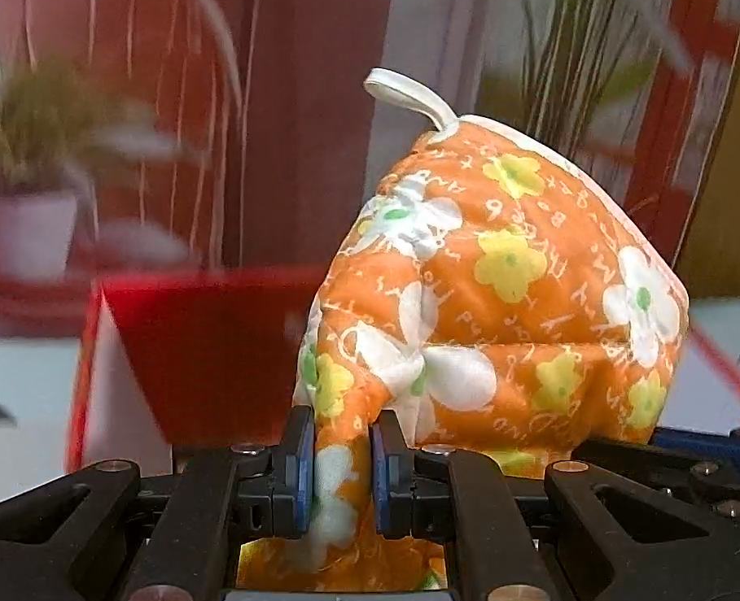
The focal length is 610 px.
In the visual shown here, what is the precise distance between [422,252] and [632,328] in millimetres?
63

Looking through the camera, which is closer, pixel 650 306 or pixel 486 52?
pixel 650 306

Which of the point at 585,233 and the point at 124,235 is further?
the point at 124,235

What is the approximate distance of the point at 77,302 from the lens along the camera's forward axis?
1.789 ft

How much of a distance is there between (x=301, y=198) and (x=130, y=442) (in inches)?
13.96

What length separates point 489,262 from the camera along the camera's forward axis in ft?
0.48

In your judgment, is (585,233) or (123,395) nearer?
(585,233)

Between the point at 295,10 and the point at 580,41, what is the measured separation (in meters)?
0.27

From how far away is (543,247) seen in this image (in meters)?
0.15

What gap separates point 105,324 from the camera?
26.7 centimetres

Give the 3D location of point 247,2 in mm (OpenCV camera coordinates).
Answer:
(-99, -245, 451)

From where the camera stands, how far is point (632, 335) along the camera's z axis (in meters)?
0.16

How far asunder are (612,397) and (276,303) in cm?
18.8

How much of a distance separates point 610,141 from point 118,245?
510 millimetres

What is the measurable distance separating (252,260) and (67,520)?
0.53 meters

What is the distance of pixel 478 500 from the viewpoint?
0.08 meters

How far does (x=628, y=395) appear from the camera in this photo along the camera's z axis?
155 mm

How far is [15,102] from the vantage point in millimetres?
448

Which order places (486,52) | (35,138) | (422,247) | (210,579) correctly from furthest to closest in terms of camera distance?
(486,52) → (35,138) → (422,247) → (210,579)

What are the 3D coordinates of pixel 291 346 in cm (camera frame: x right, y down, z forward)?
(-4.1, 2.4, 31.9)

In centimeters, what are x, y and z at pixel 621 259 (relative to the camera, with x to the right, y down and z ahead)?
(7.2, -1.1, 16.3)

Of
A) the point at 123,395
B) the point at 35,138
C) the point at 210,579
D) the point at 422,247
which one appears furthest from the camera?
the point at 35,138

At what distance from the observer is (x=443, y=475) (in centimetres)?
9.8
